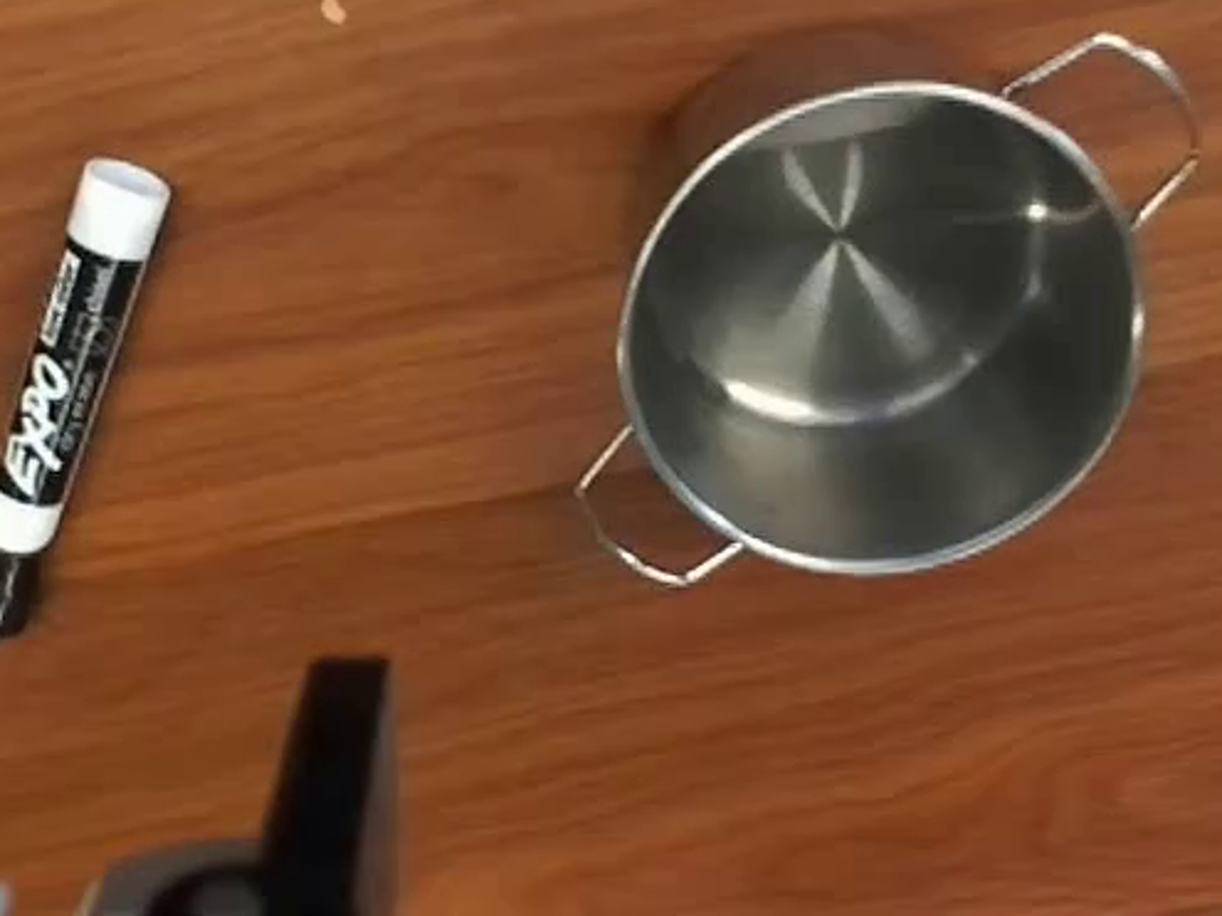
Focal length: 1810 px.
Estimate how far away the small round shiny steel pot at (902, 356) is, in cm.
35.4
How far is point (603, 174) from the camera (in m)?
0.39
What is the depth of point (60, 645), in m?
0.44
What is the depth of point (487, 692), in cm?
44.2
